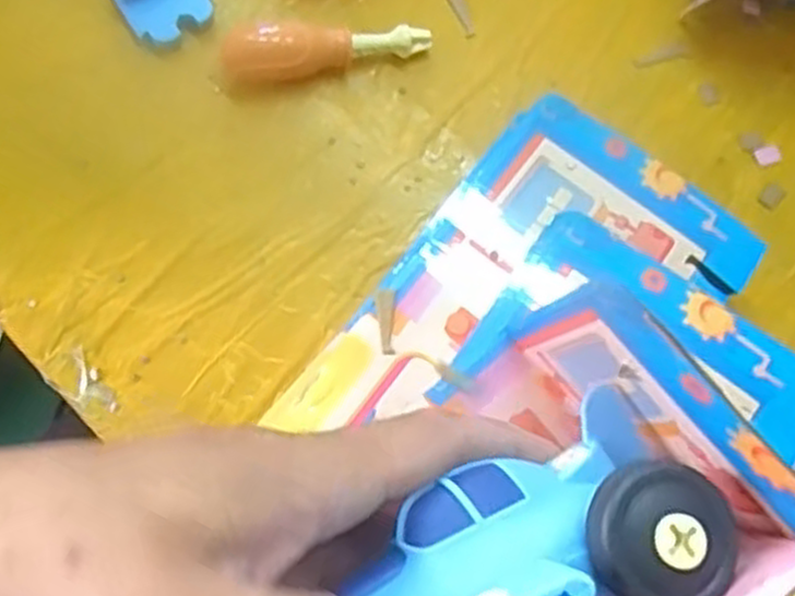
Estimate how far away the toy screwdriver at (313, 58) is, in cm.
37.4
